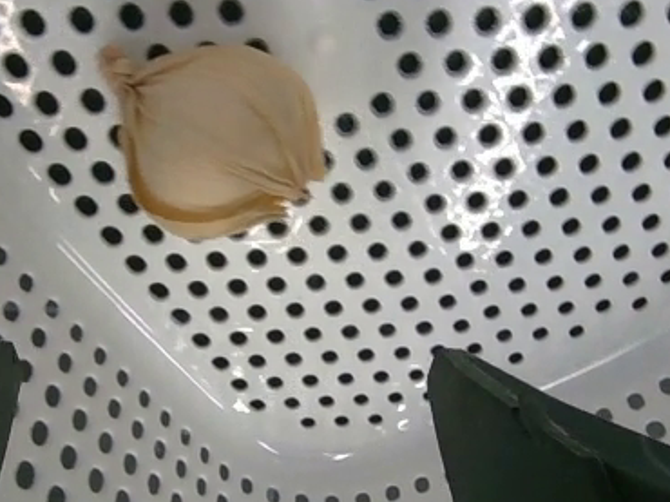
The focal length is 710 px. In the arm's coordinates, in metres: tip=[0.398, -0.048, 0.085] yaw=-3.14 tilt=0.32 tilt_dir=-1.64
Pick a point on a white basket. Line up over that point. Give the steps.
White basket: at (545, 29)
Spot straight below the gripper: (218, 212)
Offset right in the picture ~ 0.082 m
Offset up in the picture ~ 0.052 m
Picture right, in the arm's axes = (cos(yaw), sin(yaw)) = (cos(-3.14), sin(-3.14)) = (-1.000, -0.002)
Picture up, in the arm's axes = (-sin(yaw), cos(yaw)) = (0.002, -1.000)
Move = offset right * picture right + offset up * picture up = 0.082 * (-1.000, -0.002) + 0.052 * (0.002, -1.000) = (-0.082, -0.052) m
New position = tip + move = (0.398, -0.048) + (-0.082, -0.052) = (0.316, -0.100) m
Distance to move = sqrt((-0.082)**2 + (-0.052)**2) = 0.097 m
Lined up already (within 0.02 m)? 0.097 >= 0.02, so no
